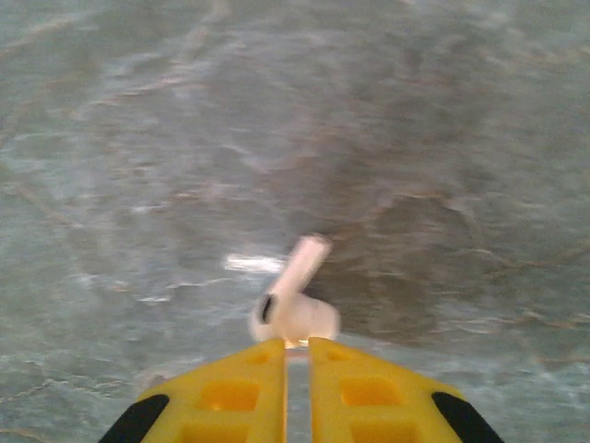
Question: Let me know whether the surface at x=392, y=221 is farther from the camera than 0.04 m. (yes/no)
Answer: yes

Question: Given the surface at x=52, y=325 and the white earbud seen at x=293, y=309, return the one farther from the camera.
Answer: surface at x=52, y=325

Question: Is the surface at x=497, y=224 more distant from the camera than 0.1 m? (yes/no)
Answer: no

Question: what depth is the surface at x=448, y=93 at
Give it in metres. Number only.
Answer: 0.074

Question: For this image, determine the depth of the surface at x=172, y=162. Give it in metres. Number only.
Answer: 0.097

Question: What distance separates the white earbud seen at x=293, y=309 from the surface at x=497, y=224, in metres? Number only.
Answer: 0.054

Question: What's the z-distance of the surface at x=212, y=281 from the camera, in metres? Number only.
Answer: 0.108

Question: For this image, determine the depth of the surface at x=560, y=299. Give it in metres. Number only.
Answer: 0.082

